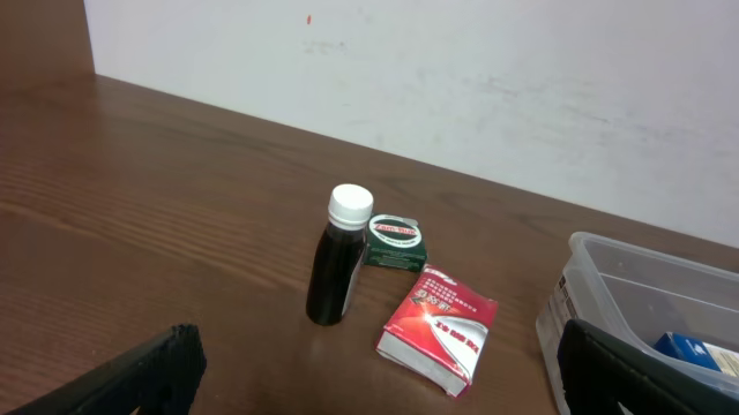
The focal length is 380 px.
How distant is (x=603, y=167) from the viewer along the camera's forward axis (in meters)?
0.581

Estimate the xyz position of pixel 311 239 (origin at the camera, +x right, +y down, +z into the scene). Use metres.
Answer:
(-0.065, 0.032, 0.393)

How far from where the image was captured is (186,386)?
0.088 meters

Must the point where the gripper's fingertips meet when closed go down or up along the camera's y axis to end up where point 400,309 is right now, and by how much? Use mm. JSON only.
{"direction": "down", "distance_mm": 43}

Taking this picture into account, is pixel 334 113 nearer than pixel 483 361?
No

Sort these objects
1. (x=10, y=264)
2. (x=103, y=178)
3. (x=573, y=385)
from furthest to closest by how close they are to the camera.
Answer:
1. (x=103, y=178)
2. (x=10, y=264)
3. (x=573, y=385)

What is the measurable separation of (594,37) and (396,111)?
285 mm

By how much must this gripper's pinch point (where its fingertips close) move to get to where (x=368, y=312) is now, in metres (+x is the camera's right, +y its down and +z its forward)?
(-0.003, 0.057, 0.229)

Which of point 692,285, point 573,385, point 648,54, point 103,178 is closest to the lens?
point 573,385

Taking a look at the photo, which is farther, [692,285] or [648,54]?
[648,54]

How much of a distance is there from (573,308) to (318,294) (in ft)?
0.644

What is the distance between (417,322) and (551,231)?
0.332m

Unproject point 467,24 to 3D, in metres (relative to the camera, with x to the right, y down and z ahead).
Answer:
(0.129, -0.253, 0.512)

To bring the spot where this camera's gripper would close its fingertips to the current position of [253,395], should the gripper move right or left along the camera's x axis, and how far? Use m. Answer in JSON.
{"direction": "left", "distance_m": 0.077}

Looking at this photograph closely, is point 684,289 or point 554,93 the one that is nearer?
point 684,289

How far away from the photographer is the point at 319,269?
0.274 m

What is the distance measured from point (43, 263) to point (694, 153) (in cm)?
78.9

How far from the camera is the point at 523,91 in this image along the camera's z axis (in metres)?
0.544

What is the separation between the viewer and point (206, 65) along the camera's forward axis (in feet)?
1.969

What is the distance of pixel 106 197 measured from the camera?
375 mm

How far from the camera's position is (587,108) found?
541 millimetres

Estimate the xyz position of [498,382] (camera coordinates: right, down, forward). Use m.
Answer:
(0.099, 0.137, 0.295)

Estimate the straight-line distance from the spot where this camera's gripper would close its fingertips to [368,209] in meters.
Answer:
0.164

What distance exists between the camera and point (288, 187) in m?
0.466

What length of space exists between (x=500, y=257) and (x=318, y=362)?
261 mm

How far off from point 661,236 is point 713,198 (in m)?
0.094

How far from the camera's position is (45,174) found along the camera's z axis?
0.383 metres
